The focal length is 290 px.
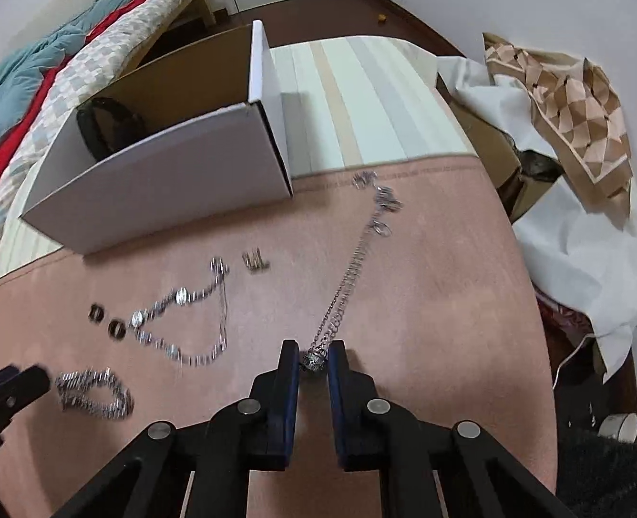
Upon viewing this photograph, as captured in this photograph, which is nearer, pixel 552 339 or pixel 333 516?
pixel 333 516

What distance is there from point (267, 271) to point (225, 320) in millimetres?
33

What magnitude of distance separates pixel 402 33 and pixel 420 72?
1.289 m

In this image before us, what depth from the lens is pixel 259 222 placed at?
0.541ft

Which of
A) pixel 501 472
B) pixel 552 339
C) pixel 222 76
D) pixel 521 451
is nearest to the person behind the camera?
pixel 501 472

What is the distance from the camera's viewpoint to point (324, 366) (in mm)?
129

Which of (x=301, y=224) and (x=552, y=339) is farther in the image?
(x=552, y=339)

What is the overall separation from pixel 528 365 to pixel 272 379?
125 millimetres

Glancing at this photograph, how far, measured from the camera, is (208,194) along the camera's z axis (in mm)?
152

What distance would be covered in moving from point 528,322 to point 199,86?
275 millimetres

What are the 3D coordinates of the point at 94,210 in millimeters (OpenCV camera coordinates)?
(-133, -31, 136)

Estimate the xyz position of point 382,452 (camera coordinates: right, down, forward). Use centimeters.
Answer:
(1.6, 4.7, 5.9)

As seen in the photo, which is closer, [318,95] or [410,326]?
[410,326]

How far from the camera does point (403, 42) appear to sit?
26.1 centimetres

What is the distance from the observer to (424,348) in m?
0.126

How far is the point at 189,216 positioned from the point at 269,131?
3.06 inches

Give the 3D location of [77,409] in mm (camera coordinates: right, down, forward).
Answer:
(-166, 100, 130)

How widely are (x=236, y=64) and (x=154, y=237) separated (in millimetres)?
142

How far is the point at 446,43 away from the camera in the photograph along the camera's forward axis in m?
0.878

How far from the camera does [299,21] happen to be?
4.040 ft

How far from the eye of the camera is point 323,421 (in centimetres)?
11.8

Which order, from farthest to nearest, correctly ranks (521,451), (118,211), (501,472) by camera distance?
(118,211)
(521,451)
(501,472)

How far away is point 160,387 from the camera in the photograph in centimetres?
13.2
